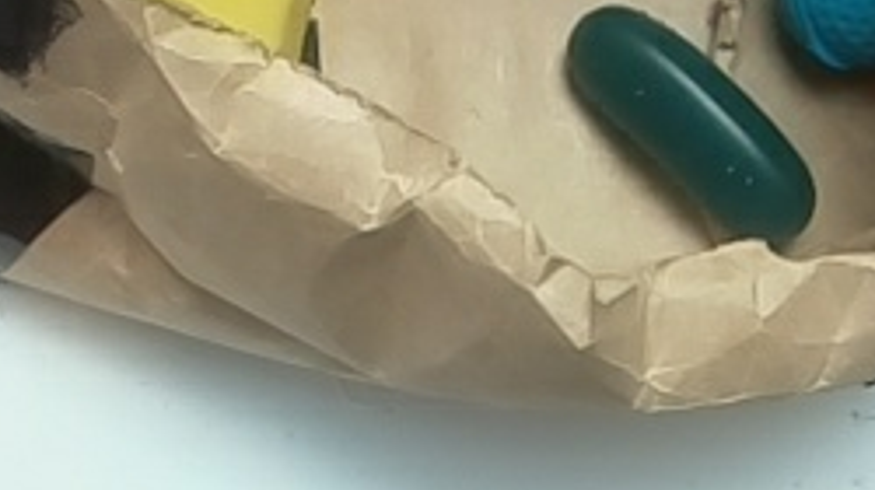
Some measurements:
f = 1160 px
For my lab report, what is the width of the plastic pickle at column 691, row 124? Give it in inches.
1.0

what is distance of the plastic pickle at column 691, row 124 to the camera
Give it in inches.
10.5

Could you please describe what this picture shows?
A smooth, dark green, capsule-shaped object lies on crumpled brown paper, with parts of a yellow object and a blue object visible near the top edge, all above a pale surface.

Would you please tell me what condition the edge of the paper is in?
Crumpled and creased

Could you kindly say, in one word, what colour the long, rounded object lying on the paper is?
Green

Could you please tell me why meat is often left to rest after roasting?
Resting helps the meat hold on to its juices when it is cut.

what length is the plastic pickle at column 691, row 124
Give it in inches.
2.8

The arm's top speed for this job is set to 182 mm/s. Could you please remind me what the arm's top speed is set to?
The arm's top speed is set to 182 mm/s.

